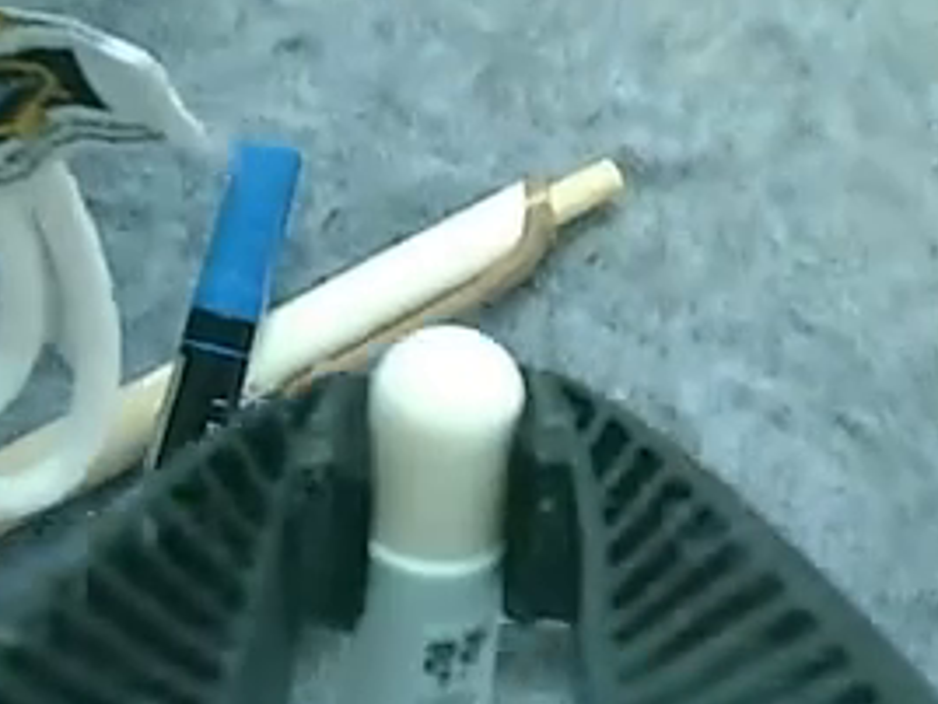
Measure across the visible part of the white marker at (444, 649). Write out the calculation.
True span: about 1.2 cm
Edges: (350, 638), (496, 656)
Span in pixels = sqrt((496 - 350)^2 + (656 - 638)^2) = 147 px
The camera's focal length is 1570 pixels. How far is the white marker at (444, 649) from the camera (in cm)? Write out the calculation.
Depth = focal length * true span / span in pixels = 1570 * 1.2 / 147 = 12.8 cm
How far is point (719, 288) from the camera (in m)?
0.237
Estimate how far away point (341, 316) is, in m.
0.228
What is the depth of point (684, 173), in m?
0.242
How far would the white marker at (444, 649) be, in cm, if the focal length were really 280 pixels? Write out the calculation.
Depth = focal length * true span / span in pixels = 280 * 1.2 / 147 = 2.3 cm
